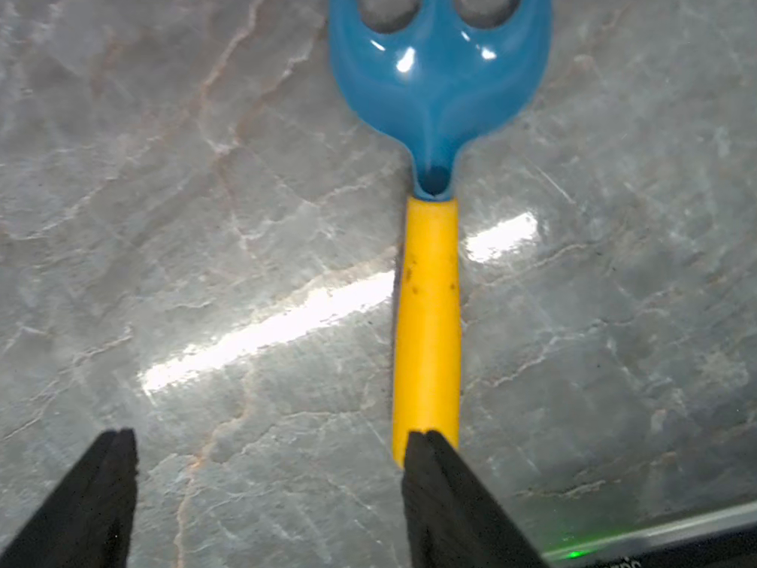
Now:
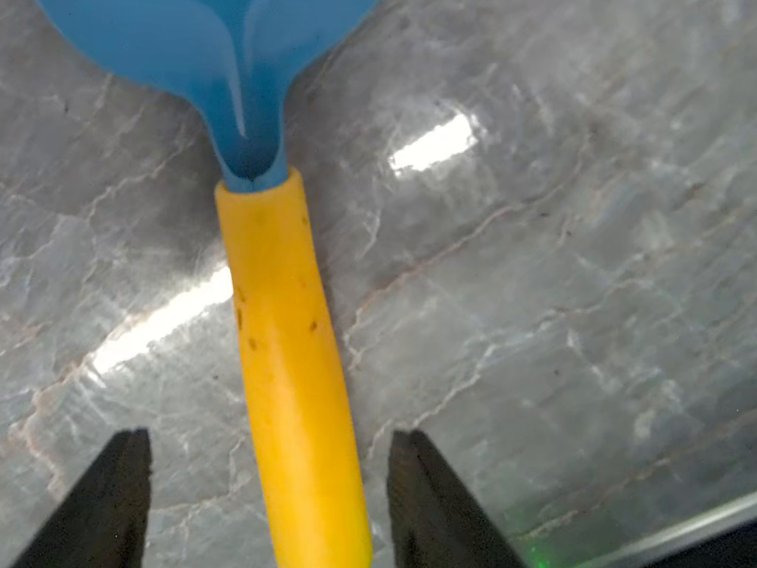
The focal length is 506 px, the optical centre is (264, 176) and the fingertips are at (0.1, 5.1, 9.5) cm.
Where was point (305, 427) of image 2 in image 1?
[437, 349]
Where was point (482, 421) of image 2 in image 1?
[542, 392]
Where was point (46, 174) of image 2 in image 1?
[304, 175]
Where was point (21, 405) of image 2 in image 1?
[244, 316]
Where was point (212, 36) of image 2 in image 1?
[422, 116]
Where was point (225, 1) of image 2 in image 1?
[433, 101]
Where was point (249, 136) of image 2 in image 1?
[432, 172]
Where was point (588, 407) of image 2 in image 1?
[618, 397]
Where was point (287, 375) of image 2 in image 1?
[433, 310]
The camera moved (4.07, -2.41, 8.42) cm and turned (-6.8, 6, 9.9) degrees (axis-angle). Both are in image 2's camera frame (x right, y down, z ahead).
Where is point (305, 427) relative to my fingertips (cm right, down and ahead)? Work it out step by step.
Match in image 1: (437, 349)
Lens distortion: small
Corrected for the turn = (437, 349) rotated by (6.8, -6, -9.9) degrees = (396, 255)
Disparity in y = 255 − 427 = -172 px
Pixels from centre = 255 − 176 = 79 px
Depth = (focal length × move down − pixels from centre × move ahead) ÷ disparity = (506 × (-2.41) − 79 × 8.42) ÷ (-172) = (-1219.46 − 665.18) ÷ (-172) = -1884.64 ÷ (-172) = 11.0 cm
Right of the camera ≈ 0.9 cm
Down from the camera ≈ 5.0 cm
Offset = (right, down, depth) − fingertips = (0.9, 5.0, 11.0) − (0.1, 5.1, 9.5) = (0.8, -0.1, 1.5) cm
Between the fingers? maybe
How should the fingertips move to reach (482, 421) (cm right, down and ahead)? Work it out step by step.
Match in image 1: (542, 392)
Lens distortion: small
Corrected for the turn = (542, 392) rotated by (6.8, -6, -9.9) degrees = (493, 274)
Disparity in y = 274 − 421 = -147 px
Pixels from centre = 274 − 176 = 98 px
Depth = (focal length × move down − pixels from centre × move ahead) ÷ disparity = (506 × (-2.41) − 98 × 8.42) ÷ (-147) = (-1219.46 − 825.16) ÷ (-147) = -2044.62 ÷ (-147) = 13.9 cm
Right of the camera ≈ 6.0 cm
Down from the camera ≈ 6.3 cm
Offset = (right, down, depth) − fingertips = (6.0, 6.3, 13.9) − (0.1, 5.1, 9.5) = (5.9, 1.2, 4.4) cm
Between the fingers? no
